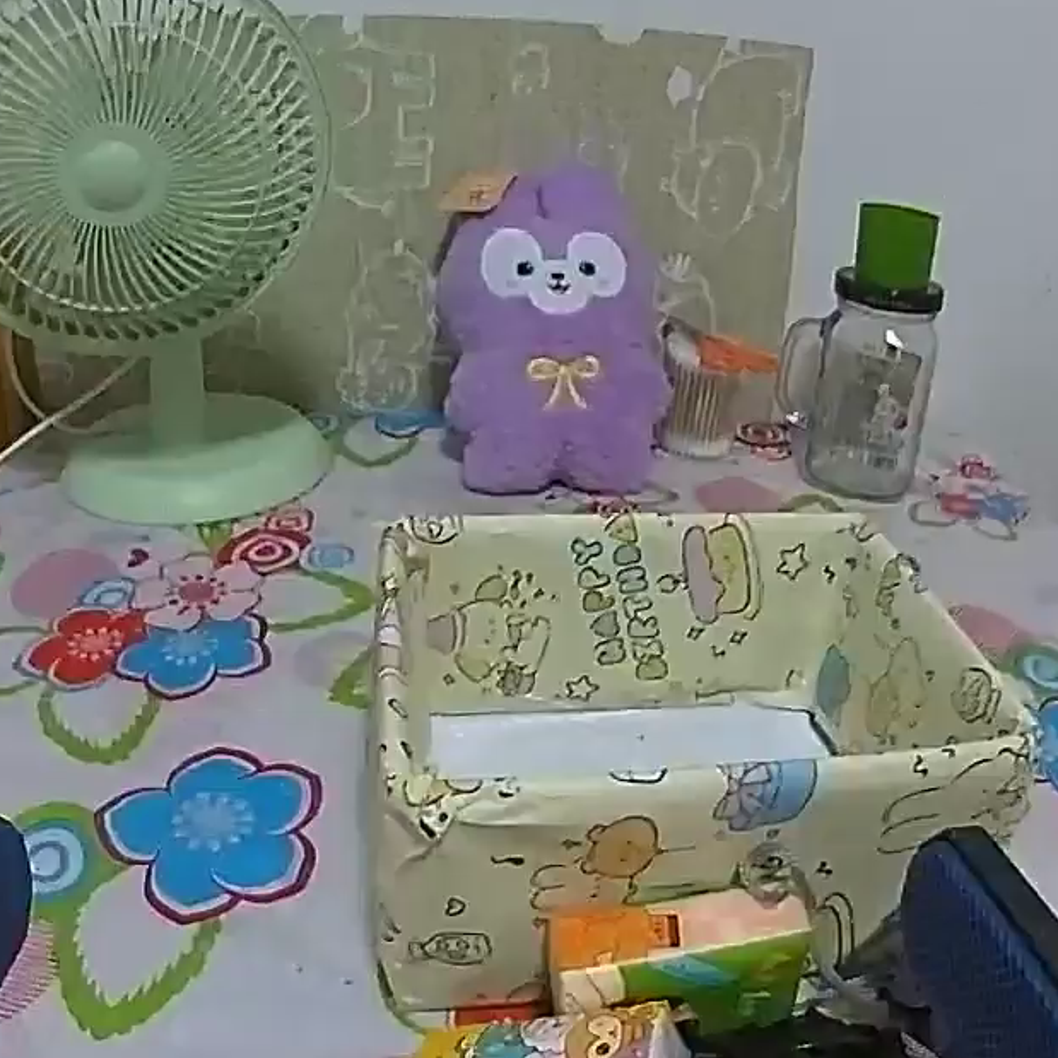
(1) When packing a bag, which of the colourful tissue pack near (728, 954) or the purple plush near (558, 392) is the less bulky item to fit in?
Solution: the colourful tissue pack
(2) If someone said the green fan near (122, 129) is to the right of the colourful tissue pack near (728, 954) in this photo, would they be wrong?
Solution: yes
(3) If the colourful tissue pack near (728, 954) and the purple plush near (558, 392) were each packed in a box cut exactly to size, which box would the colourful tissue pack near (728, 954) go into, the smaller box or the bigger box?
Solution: the smaller box
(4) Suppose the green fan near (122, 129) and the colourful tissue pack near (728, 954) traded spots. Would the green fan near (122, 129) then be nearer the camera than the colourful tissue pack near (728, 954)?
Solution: yes
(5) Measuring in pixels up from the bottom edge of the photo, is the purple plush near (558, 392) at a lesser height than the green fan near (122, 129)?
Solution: yes
